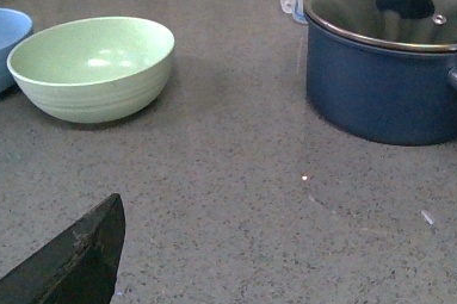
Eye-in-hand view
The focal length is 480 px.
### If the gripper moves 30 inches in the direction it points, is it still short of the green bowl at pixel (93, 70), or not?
No.

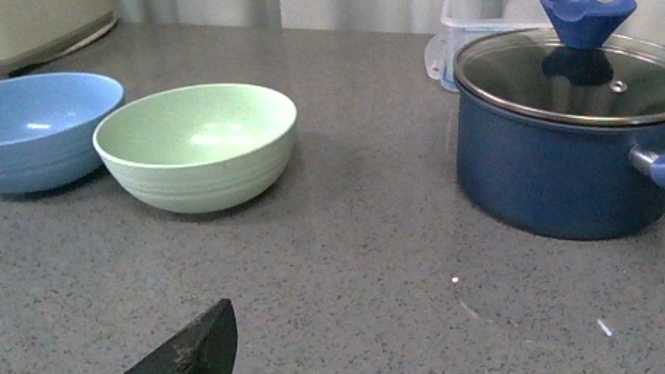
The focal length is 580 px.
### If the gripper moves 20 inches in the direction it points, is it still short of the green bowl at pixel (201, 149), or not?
No.

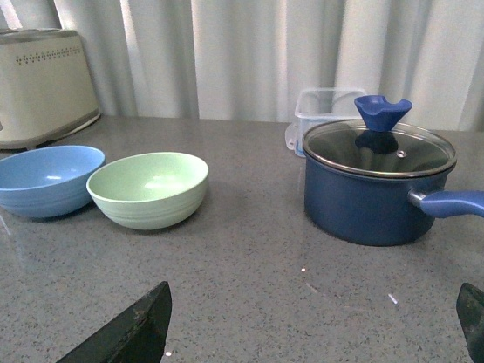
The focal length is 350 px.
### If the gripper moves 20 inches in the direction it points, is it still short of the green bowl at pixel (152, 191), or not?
No.

